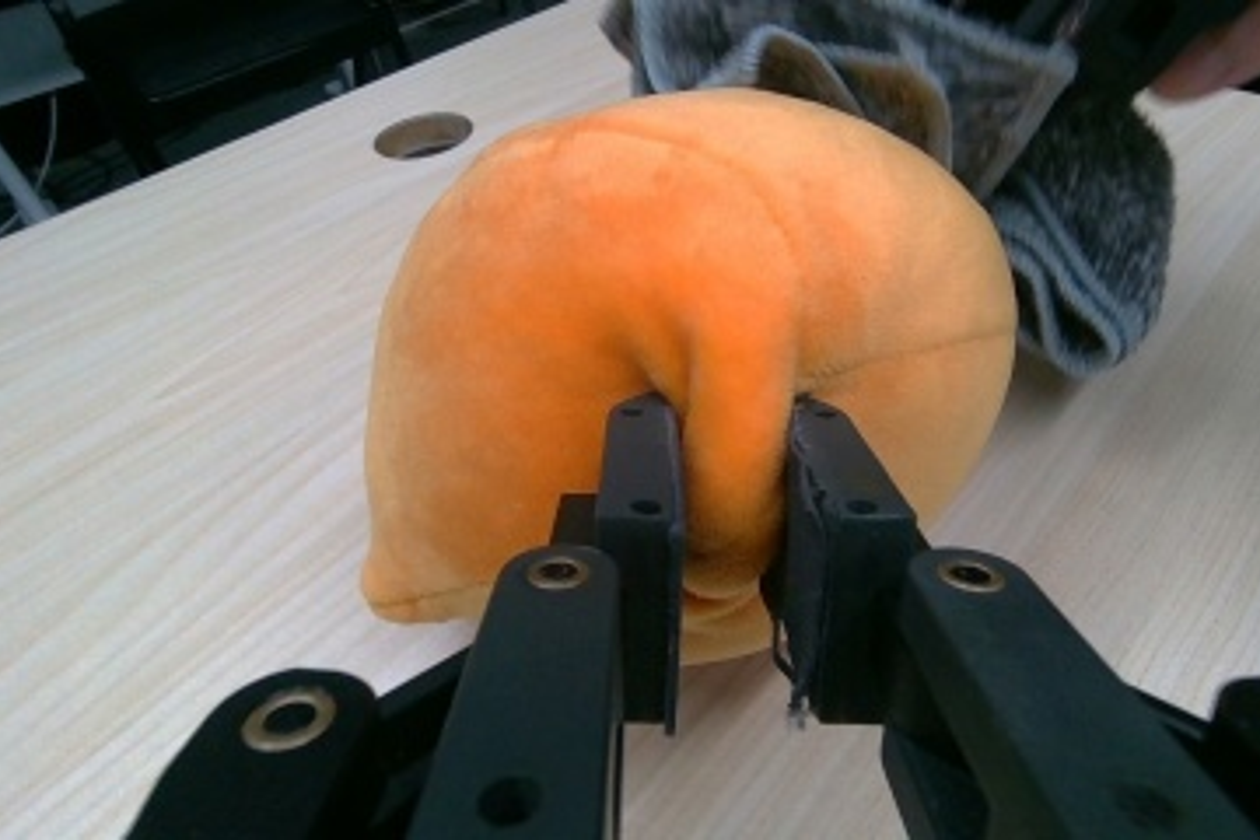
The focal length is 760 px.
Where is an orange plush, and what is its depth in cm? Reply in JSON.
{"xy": [701, 246], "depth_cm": 9.7}
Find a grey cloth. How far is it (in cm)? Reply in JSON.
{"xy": [1051, 148], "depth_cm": 17.6}
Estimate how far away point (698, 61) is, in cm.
17.2
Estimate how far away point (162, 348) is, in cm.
27.6
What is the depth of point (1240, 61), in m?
0.145
